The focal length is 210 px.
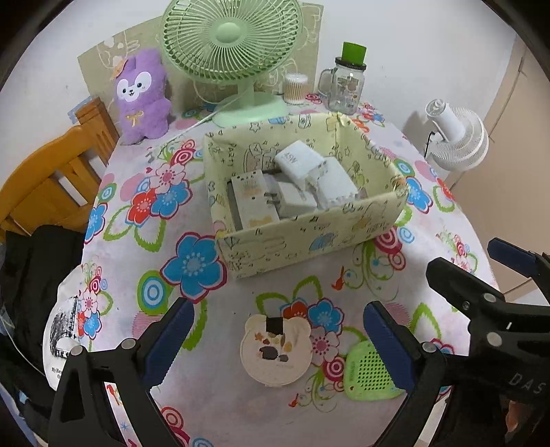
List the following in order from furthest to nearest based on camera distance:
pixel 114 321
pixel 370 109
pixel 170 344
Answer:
1. pixel 370 109
2. pixel 114 321
3. pixel 170 344

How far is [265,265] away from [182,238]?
12.6 cm

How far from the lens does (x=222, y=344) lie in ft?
0.665

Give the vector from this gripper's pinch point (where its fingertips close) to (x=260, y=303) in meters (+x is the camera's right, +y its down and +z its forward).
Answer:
(-0.019, 0.035, 0.095)

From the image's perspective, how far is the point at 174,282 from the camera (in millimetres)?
233

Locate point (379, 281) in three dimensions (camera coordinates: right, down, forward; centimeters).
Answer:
(12.8, 5.1, 24.0)

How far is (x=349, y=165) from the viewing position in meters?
0.270

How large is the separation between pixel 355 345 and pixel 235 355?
0.430ft

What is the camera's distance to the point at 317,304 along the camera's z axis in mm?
226

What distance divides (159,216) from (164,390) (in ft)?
0.780

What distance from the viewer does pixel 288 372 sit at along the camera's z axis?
18.3 cm

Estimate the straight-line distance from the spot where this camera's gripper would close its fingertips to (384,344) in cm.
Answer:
7.2

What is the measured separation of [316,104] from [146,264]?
511 mm

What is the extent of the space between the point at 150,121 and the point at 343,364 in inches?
21.27

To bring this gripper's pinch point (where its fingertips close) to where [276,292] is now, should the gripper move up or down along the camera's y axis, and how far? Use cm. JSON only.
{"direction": "down", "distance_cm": 2.4}

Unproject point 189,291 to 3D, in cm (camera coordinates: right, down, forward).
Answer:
(-10.3, 6.0, 22.8)

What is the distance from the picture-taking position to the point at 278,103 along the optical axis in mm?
409

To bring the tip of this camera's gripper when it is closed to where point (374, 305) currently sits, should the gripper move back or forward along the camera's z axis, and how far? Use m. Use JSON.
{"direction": "back", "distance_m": 0.030}

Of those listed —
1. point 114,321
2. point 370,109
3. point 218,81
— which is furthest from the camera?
point 370,109

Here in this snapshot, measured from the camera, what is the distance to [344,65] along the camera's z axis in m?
0.319

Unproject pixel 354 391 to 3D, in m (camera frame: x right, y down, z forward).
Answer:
(0.082, 0.161, 0.170)

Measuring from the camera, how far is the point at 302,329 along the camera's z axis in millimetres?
205

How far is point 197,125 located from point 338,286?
1.399 feet

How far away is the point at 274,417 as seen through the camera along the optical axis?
16.4 cm

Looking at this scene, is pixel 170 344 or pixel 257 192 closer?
pixel 170 344

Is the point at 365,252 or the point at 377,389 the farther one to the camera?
the point at 365,252

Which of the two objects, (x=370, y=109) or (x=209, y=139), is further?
(x=370, y=109)
